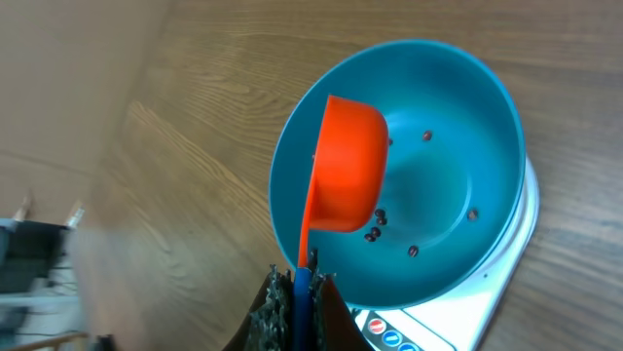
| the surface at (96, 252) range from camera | 68 centimetres |
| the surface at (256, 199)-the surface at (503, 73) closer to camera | the surface at (503, 73) |
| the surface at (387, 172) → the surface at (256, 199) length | 20 centimetres |
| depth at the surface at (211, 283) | 42 centimetres |
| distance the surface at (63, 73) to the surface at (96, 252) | 41 centimetres |
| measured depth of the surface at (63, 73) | 71 centimetres |
